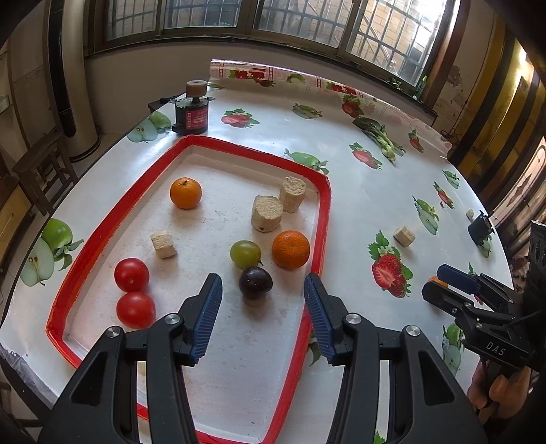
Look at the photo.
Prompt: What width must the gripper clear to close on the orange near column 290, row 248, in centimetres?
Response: about 3 cm

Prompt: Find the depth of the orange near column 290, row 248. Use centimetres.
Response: about 18 cm

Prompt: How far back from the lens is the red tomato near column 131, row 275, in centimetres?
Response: about 14 cm

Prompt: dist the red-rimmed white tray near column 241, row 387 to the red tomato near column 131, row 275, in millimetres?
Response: about 125 mm

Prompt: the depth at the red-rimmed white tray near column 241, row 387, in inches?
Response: about 5 in

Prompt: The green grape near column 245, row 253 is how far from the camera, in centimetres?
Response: about 18 cm

